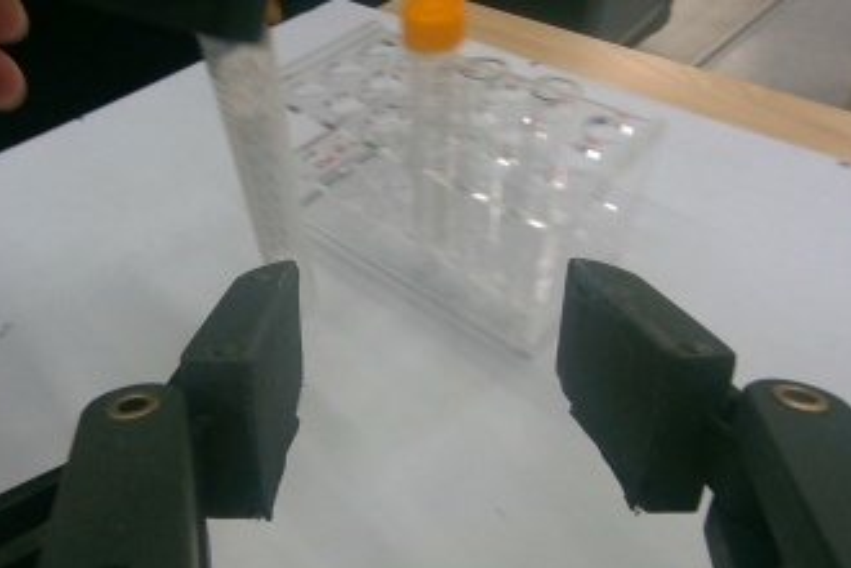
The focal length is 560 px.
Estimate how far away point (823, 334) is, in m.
0.235
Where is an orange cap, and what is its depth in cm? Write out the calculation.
Pixel: (431, 42)
Endpoints: (403, 27), (465, 27)
Size in pixels = 465 - 403 = 62 px
Actual size ≈ 2.0 cm
Distance = focal length · actual size / size in pixels = 560 · 2.0 / 62 = 18.1 cm
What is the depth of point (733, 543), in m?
0.069
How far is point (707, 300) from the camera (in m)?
0.250
